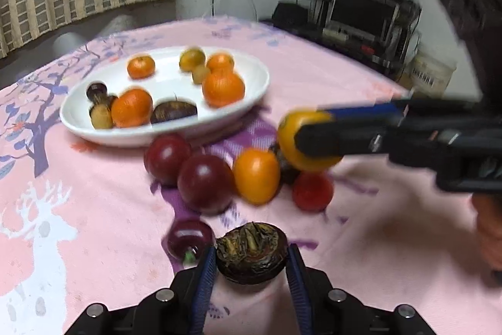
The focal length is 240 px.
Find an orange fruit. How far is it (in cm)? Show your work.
Location: (256, 175)
Edge pixels: (252, 148), (263, 204)
Size in the image = sqrt((263 - 252)^2 + (204 - 148)^2) = 57 px
Real size ≈ 4.0 cm
Depth = focal length * real size / size in the image = 240 * 4.0 / 57 = 16.8 cm
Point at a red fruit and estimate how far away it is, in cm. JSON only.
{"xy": [312, 192], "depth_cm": 15.7}
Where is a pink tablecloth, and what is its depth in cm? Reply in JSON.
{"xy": [61, 171], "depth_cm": 17.3}
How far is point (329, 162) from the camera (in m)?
0.121
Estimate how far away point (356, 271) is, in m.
0.140
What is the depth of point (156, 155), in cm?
15.7
